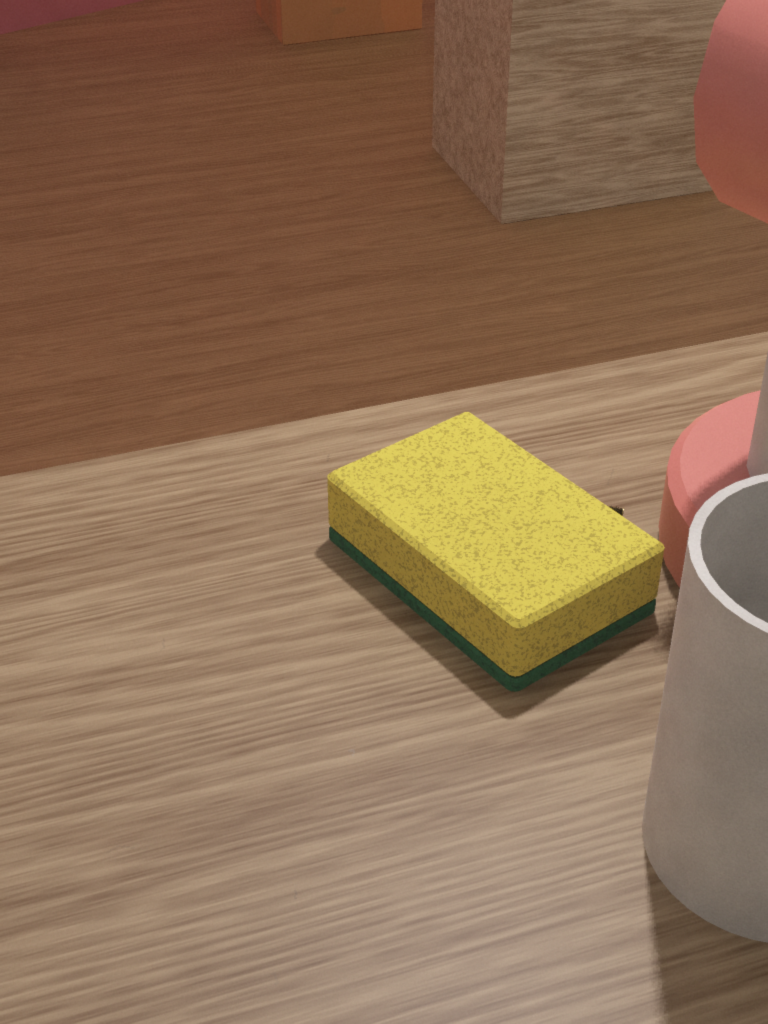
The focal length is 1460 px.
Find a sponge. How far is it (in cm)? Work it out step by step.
Location: (494, 548)
Edges: (384, 448), (609, 637)
Size in pixels = √((609 - 384)² + (637 - 448)²) = 294 px
Real size ≈ 10.7 cm
Distance from the camera = focal length · real size / size in pixels = 1460 · 10.7 / 294 = 53.1 cm
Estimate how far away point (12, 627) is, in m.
0.50
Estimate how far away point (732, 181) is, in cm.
44.5
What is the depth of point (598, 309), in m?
2.25
